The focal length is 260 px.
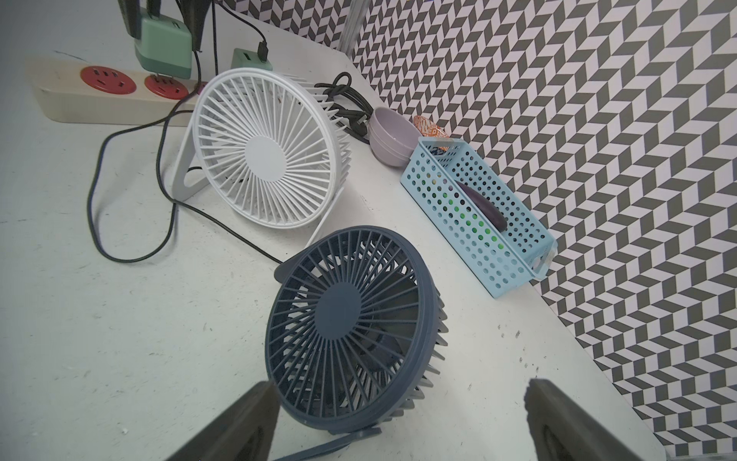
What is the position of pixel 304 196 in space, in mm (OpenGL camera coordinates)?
(-72, 37, -242)

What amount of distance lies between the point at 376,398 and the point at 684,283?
550 millimetres

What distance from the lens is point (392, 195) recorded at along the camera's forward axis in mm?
467

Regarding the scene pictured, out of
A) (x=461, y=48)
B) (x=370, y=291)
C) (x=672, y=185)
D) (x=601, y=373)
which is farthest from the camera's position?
(x=461, y=48)

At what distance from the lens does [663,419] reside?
0.45 m

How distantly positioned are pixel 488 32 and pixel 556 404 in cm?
64.8

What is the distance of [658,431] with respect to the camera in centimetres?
45.4

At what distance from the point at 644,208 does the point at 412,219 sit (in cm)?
37.7

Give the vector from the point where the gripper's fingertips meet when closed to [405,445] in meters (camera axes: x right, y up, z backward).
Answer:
(0.016, -0.125, -0.140)

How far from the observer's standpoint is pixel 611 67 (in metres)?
0.42

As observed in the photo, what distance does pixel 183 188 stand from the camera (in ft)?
0.83

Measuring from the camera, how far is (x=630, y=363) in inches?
18.32

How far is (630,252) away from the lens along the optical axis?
44.1 centimetres

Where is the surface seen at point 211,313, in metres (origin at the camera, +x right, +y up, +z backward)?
(-0.143, -0.059, -0.216)

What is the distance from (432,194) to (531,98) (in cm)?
27.1

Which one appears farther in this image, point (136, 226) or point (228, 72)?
point (136, 226)

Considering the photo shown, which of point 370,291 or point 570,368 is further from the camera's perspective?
point 570,368

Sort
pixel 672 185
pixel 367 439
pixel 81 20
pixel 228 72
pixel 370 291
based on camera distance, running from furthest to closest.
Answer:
pixel 672 185, pixel 81 20, pixel 367 439, pixel 228 72, pixel 370 291

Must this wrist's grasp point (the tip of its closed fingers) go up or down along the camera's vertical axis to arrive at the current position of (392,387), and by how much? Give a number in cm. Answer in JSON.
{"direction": "down", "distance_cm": 2.5}

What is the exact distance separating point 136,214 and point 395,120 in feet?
1.49

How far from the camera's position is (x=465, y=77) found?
0.57 m

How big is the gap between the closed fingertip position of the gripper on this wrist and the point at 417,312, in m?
0.07

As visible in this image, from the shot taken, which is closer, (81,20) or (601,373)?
(81,20)

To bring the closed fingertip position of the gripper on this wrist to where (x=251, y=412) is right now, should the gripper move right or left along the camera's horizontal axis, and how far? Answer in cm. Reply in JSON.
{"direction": "left", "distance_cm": 4.4}

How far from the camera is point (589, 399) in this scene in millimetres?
423

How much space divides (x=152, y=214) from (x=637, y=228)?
666 mm

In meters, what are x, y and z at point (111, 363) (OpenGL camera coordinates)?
(-0.178, -0.077, -0.170)
